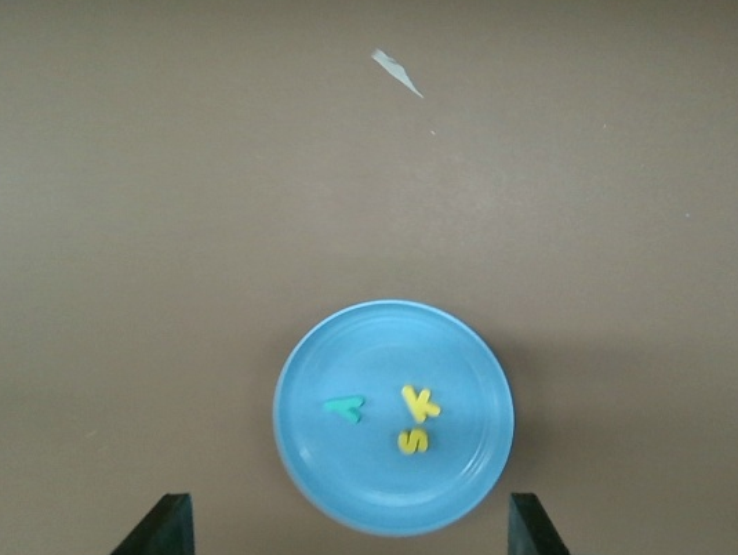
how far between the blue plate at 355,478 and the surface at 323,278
6.9 inches

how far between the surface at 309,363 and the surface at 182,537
12.2 inches

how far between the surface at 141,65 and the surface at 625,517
22.3 inches

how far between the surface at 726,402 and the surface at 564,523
6.5 inches

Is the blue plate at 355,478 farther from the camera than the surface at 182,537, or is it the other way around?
the blue plate at 355,478

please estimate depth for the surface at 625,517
17.0 inches

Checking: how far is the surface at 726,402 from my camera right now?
16.4 inches

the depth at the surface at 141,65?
18.7 inches

